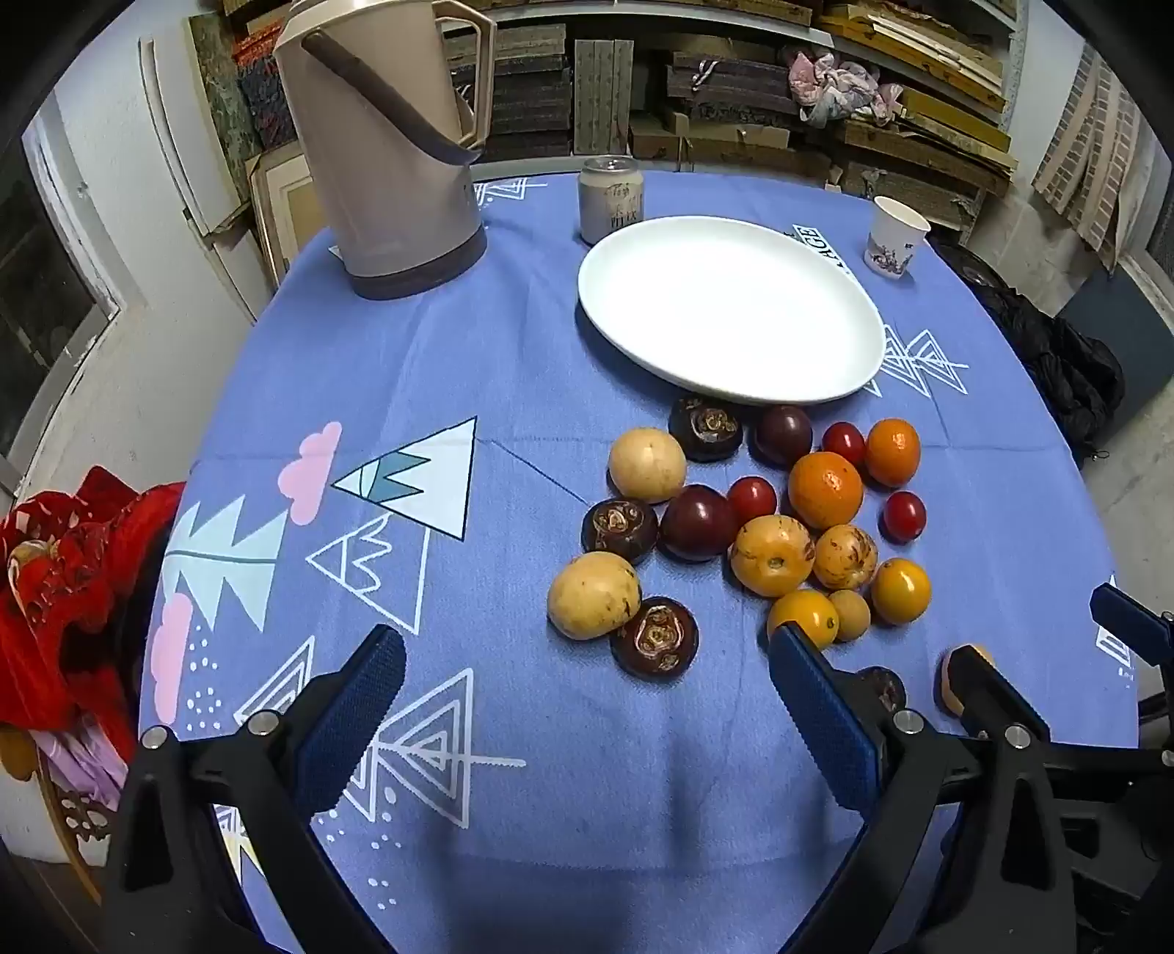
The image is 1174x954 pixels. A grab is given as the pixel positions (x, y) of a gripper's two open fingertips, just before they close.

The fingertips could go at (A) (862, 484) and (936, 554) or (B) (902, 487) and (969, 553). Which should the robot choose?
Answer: A

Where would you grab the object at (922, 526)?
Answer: [[875, 491], [921, 554]]

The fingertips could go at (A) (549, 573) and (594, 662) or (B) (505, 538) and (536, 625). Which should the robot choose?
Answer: A

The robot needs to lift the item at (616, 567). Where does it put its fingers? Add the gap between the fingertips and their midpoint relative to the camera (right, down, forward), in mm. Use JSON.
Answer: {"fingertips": [[529, 611], [658, 598]], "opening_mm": 68, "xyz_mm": [2, 54, 228]}

